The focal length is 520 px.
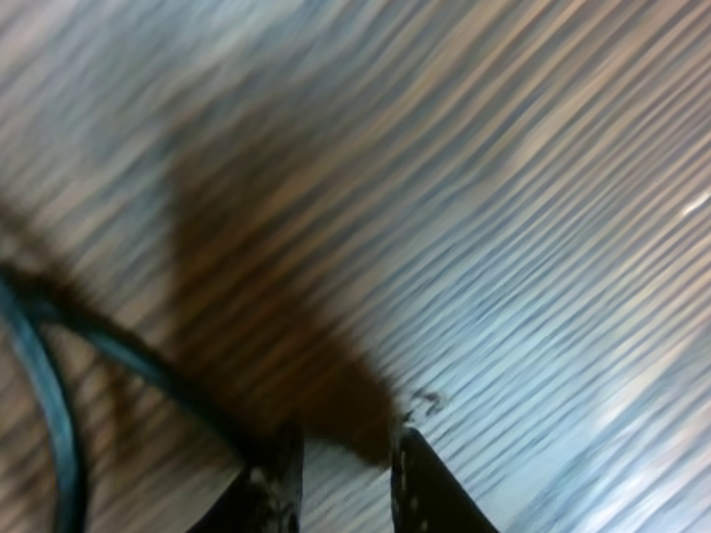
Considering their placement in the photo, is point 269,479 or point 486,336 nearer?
point 269,479

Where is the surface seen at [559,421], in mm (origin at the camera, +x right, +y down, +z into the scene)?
(41, 31, 103)

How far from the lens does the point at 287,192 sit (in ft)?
0.277

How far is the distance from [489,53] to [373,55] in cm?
1.8

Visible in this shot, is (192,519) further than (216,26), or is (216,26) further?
(192,519)

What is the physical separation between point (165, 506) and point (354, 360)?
0.150 ft

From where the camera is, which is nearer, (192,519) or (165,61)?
(165,61)

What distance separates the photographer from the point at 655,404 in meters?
0.105

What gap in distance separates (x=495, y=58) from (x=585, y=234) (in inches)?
1.36

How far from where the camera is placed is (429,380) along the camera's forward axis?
97 mm

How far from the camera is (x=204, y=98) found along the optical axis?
0.079 meters

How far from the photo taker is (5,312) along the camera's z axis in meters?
0.084

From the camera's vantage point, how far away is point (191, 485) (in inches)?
3.82

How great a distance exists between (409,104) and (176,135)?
37mm

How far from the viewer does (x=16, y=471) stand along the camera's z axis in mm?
92

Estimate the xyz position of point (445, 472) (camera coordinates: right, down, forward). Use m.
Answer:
(0.013, 0.029, 0.073)

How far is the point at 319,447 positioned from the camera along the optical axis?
0.098 m

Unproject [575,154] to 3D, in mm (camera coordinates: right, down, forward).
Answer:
(37, -19, 88)

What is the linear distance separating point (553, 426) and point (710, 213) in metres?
0.049

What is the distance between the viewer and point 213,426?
0.094 m

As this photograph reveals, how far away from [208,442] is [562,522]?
0.250 ft
